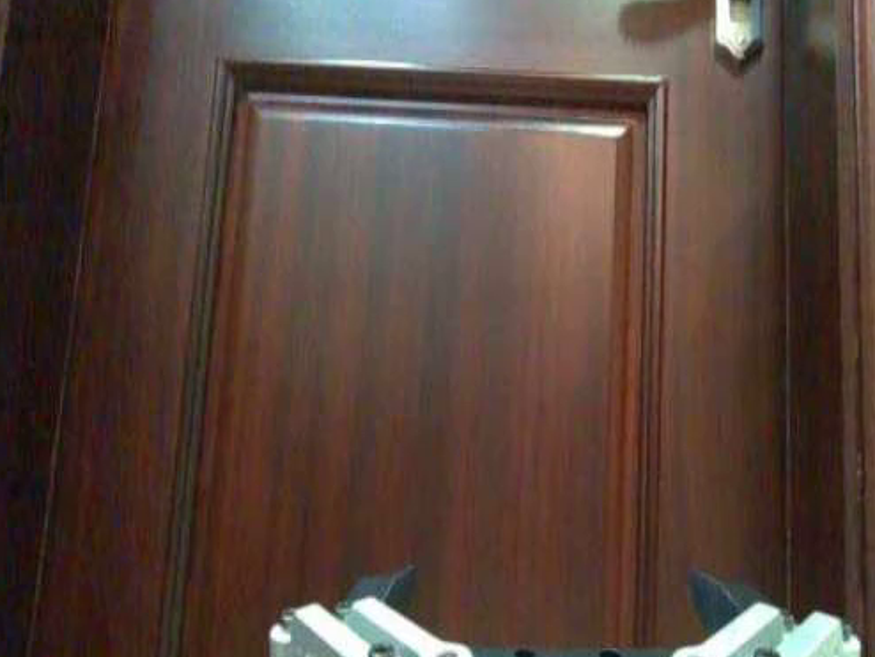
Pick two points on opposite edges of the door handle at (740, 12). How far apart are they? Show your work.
Actual size ≈ 4.3 cm
Edges: (716, 12), (762, 12)
Size in the image = 762 - 716 = 46 px
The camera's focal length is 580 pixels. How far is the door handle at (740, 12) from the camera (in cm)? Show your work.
Depth = focal length * actual size / size in the image = 580 * 4.3 / 46 = 54.2 cm
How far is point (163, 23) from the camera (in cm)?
57.0
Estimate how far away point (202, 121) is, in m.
0.56
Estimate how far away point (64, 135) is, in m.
0.52
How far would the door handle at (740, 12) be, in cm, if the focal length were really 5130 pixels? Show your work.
Depth = focal length * actual size / size in the image = 5130 * 4.3 / 46 = 479.5 cm
